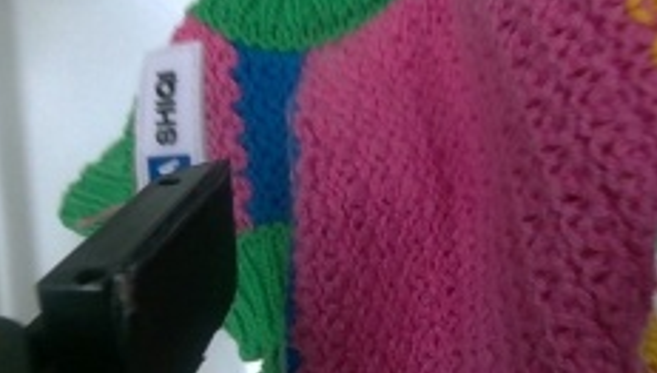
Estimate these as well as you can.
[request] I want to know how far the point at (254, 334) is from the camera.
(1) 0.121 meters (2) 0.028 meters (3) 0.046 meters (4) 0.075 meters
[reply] 1
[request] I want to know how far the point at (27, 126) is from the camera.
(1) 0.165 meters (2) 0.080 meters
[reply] 1
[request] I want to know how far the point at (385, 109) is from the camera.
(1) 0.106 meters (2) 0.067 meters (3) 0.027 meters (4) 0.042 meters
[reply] 1
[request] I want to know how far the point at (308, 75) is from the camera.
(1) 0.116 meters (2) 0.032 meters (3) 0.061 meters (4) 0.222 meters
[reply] 1
